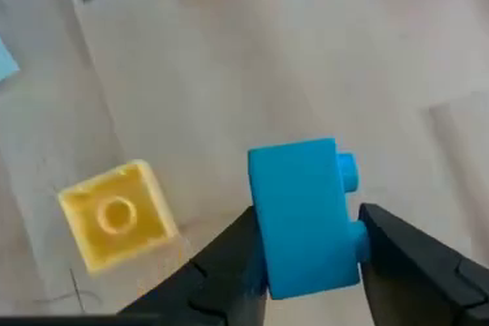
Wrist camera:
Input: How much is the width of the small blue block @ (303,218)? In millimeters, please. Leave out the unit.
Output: 19
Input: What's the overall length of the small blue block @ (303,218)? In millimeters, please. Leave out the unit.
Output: 32
